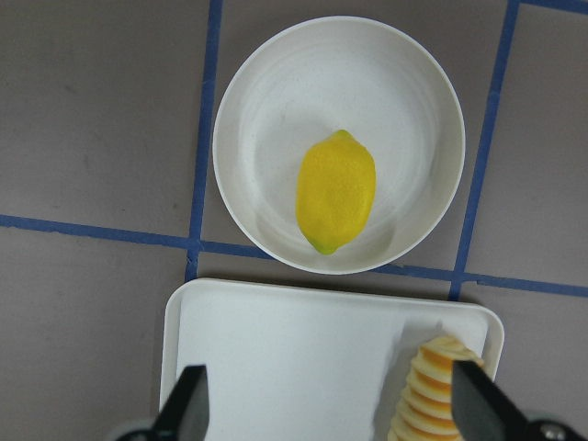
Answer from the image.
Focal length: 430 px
**How far is it from the fingertips to the bowl seen at x=332, y=73?**
It measures 9.9 in.

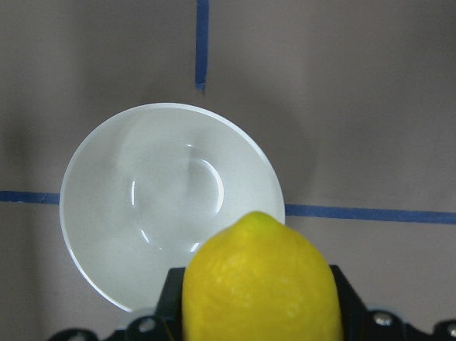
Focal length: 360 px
**How far is it from the fingertips to the bowl seen at x=166, y=174?**
It measures 6.3 in.

